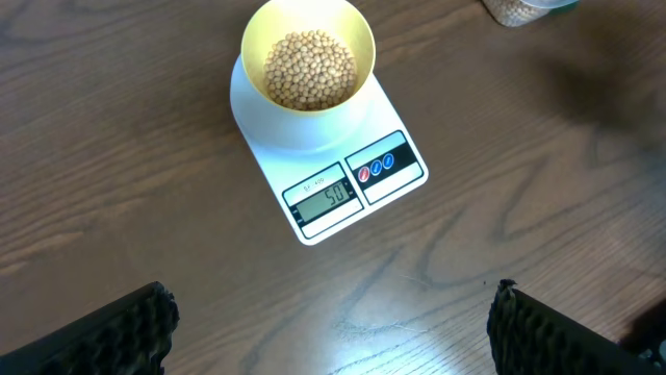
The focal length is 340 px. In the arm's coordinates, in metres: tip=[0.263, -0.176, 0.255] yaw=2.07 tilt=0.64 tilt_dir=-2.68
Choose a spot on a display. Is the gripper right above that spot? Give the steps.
Display: at (325, 195)
Spot straight below the gripper: (327, 267)
Offset right in the image ≈ -0.004 m
Offset up in the image ≈ 0.073 m
Image right, in the arm's axes = (cos(yaw), sin(yaw)) = (cos(2.07), sin(2.07)) = (-0.479, 0.878)
Image up, in the arm's axes = (-sin(yaw), cos(yaw)) = (-0.878, -0.479)
Move = offset right × image right + offset up × image up = -0.004 × (-0.479, 0.878) + 0.073 × (-0.878, -0.479) = (-0.062, -0.038) m
Target = tip + move = (0.263, -0.176) + (-0.062, -0.038) = (0.201, -0.214) m
Distance to move = √((-0.062)² + (-0.038)²) = 0.073 m
Lined up (within 0.02 m)? 0.073 ≥ 0.02, so no
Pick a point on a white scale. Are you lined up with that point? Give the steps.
White scale: at (401, 141)
Spot straight below the gripper: (327, 267)
Offset right in the image ≈ 0.074 m
Offset up in the image ≈ 0.130 m
Image right, in the arm's axes = (cos(yaw), sin(yaw)) = (cos(2.07), sin(2.07)) = (-0.479, 0.878)
Image up, in the arm's axes = (-sin(yaw), cos(yaw)) = (-0.878, -0.479)
Move = offset right × image right + offset up × image up = 0.074 × (-0.479, 0.878) + 0.130 × (-0.878, -0.479) = (-0.150, 0.003) m
Target = tip + move = (0.263, -0.176) + (-0.150, 0.003) = (0.113, -0.173) m
Distance to move = √((-0.150)² + 0.003²) = 0.150 m
Lined up (within 0.02 m)? 0.150 ≥ 0.02, so no
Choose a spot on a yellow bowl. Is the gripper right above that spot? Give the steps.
Yellow bowl: at (309, 71)
Spot straight below the gripper: (327, 267)
Offset right in the image ≈ -0.021 m
Offset up in the image ≈ 0.187 m
Image right, in the arm's axes = (cos(yaw), sin(yaw)) = (cos(2.07), sin(2.07)) = (-0.479, 0.878)
Image up, in the arm's axes = (-sin(yaw), cos(yaw)) = (-0.878, -0.479)
Move = offset right × image right + offset up × image up = -0.021 × (-0.479, 0.878) + 0.187 × (-0.878, -0.479) = (-0.154, -0.108) m
Target = tip + move = (0.263, -0.176) + (-0.154, -0.108) = (0.109, -0.284) m
Distance to move = √((-0.154)² + (-0.108)²) = 0.188 m
Lined up (within 0.02 m)? 0.188 ≥ 0.02, so no
